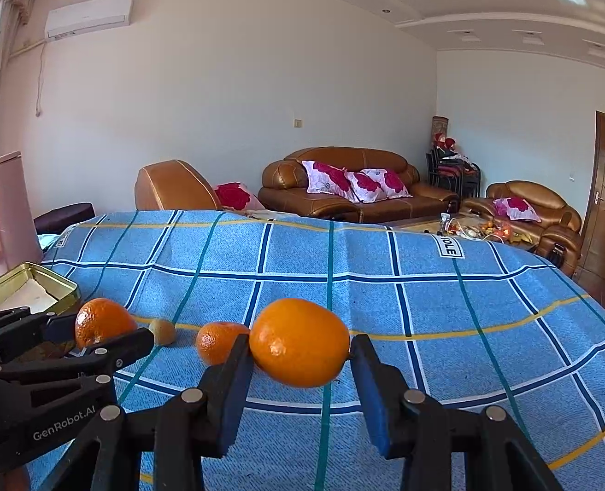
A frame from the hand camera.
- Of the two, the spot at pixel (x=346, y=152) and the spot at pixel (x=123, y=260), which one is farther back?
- The spot at pixel (x=346, y=152).
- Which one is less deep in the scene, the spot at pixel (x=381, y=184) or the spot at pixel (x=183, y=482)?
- The spot at pixel (x=183, y=482).
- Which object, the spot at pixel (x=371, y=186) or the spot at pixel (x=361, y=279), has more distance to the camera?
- The spot at pixel (x=371, y=186).
